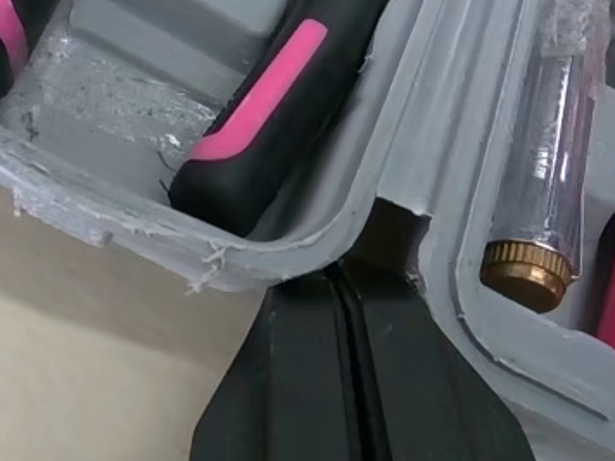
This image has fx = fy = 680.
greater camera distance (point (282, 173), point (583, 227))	point (583, 227)
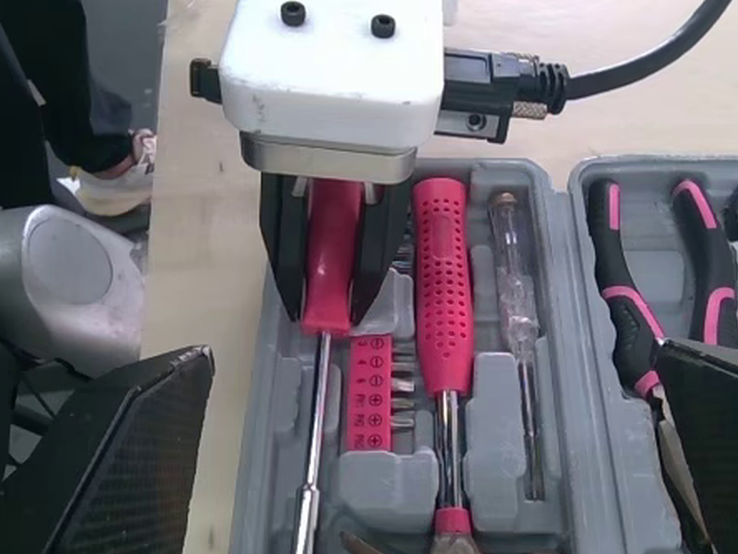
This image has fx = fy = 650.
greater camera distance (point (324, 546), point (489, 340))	point (489, 340)
